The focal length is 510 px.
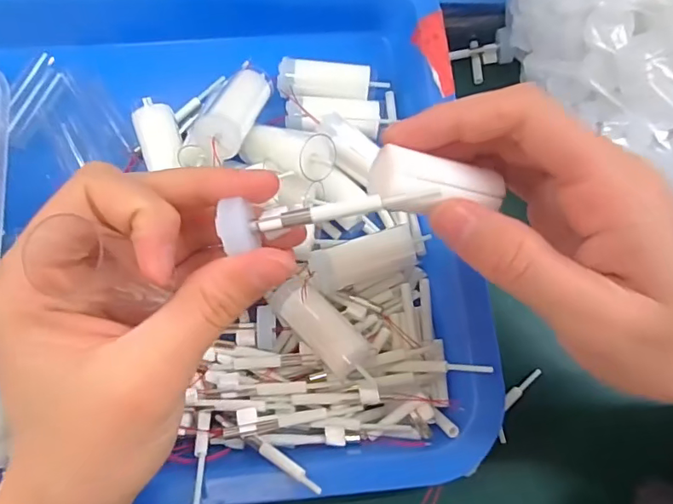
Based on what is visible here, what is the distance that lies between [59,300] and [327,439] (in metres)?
0.124

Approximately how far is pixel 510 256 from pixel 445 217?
0.023m

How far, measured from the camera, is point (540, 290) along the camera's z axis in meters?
0.148

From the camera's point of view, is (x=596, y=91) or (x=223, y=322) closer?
(x=223, y=322)

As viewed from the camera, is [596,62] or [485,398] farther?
[596,62]

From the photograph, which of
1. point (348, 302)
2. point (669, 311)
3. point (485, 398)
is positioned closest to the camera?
point (669, 311)

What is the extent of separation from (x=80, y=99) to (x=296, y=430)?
0.203 meters

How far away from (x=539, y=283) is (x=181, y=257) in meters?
0.111

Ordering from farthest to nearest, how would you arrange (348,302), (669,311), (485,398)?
(348,302) → (485,398) → (669,311)

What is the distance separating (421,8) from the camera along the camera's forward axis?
0.887 ft

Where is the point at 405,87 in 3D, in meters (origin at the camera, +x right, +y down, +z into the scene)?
(0.038, -0.092, 0.287)

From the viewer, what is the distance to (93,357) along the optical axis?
14.0cm

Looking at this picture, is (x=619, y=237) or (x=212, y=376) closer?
(x=619, y=237)

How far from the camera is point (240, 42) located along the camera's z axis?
0.307 meters

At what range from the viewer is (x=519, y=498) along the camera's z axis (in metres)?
0.231

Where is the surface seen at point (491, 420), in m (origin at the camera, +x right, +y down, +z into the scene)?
(0.065, 0.071, 0.215)

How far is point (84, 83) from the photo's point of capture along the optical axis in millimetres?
275

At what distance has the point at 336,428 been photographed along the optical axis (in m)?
0.221

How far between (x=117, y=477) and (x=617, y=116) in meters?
0.254

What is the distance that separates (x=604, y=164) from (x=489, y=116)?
35 millimetres

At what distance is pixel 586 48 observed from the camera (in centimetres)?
24.8

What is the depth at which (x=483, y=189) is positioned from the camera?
0.535 ft

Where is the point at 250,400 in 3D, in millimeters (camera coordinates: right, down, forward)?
(-38, 66, 227)
